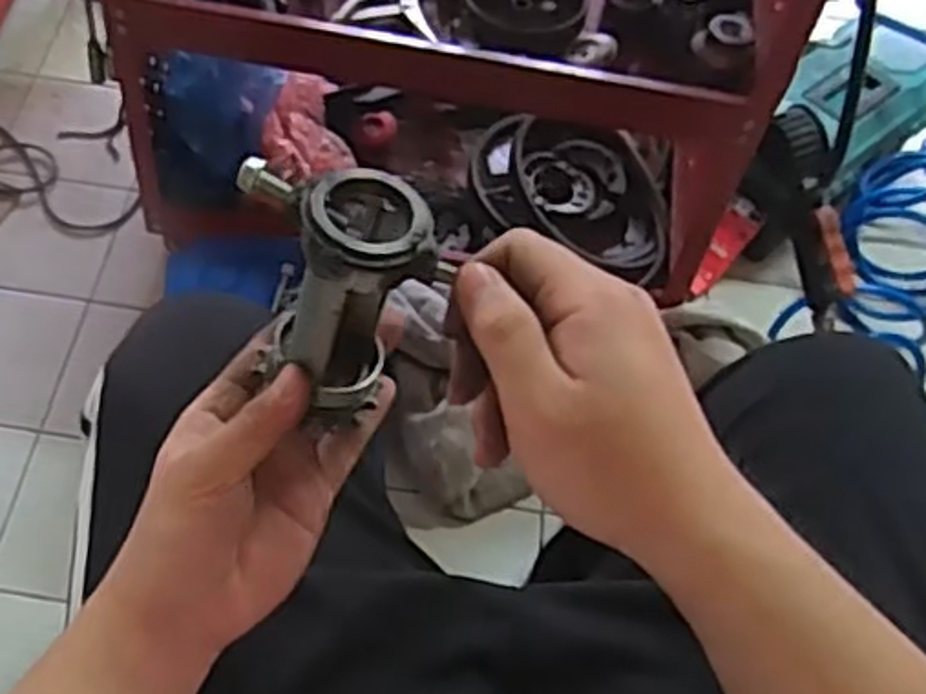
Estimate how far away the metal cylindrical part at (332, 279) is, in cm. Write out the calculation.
Endpoints: (260, 159), (314, 421)
True span ≈ 11.0 cm
Apparent span = sqrt((314 - 260)^2 + (421 - 159)^2) = 268 px
Focal length ≈ 1050 px
Depth = focal length * true span / apparent span = 1050 * 11.0 / 268 = 43.1 cm
